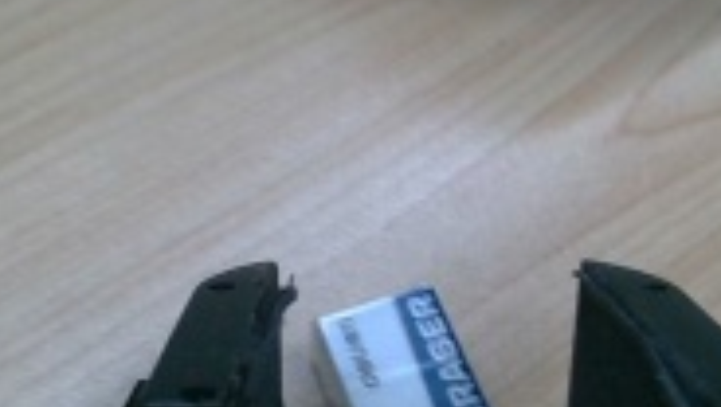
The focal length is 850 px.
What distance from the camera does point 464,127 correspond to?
0.150 meters

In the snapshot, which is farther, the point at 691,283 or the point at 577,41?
the point at 577,41

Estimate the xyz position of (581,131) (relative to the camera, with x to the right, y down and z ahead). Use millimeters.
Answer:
(39, -12, 151)

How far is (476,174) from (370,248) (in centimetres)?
2.3

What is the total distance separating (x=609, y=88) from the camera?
0.157m

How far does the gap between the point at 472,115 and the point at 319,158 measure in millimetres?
29

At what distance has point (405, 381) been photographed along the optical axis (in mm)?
109

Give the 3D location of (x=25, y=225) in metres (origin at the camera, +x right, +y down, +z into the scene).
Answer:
(-0.053, 0.003, 0.133)

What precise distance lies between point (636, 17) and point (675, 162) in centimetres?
3.4

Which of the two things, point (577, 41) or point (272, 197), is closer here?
point (272, 197)

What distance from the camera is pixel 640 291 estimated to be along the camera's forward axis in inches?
3.48

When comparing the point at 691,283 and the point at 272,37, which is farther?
the point at 272,37

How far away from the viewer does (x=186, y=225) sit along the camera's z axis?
13.5cm

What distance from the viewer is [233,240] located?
0.134 meters

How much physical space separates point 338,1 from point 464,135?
38mm

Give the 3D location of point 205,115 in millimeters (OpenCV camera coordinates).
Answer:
(-27, -15, 148)

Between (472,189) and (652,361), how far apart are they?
68 mm

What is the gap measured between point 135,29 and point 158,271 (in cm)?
5.1

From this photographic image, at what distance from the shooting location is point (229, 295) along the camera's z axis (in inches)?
3.51

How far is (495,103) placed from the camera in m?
0.153

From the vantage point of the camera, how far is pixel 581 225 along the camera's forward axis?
5.52 inches
